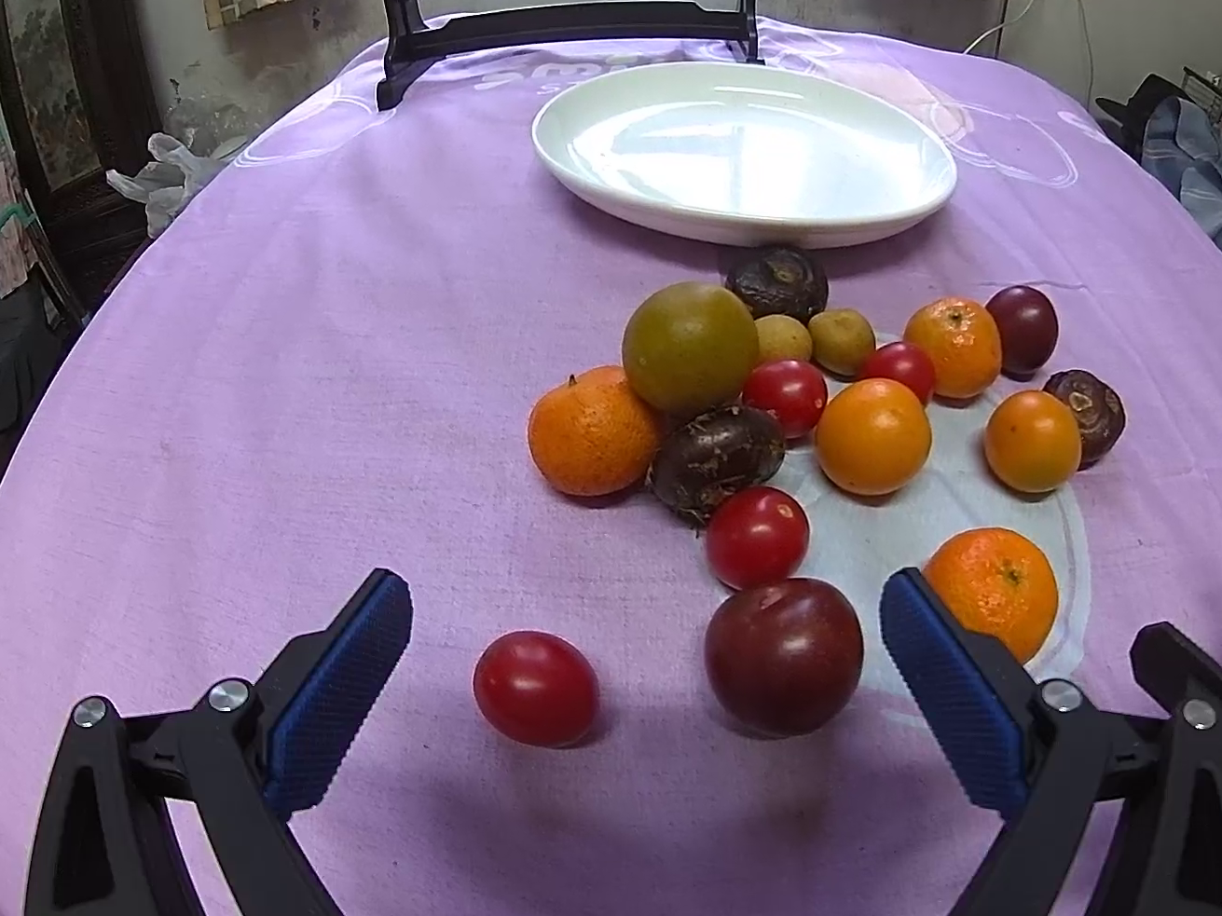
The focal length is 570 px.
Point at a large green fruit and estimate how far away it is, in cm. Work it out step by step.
Position in the image: (691, 347)
Endpoints: (626, 372), (753, 322)
Span in the image = sqrt((753 - 626)^2 + (372 - 322)^2) = 136 px
Physical span: about 3.8 cm
Depth = focal length * physical span / span in the image = 570 * 3.8 / 136 = 15.9 cm
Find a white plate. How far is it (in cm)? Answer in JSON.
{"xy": [727, 153], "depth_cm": 33.1}
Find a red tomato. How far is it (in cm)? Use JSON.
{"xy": [536, 691], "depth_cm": 12.3}
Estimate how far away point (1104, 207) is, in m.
0.324
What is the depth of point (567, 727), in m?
0.124
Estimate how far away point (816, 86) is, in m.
0.369
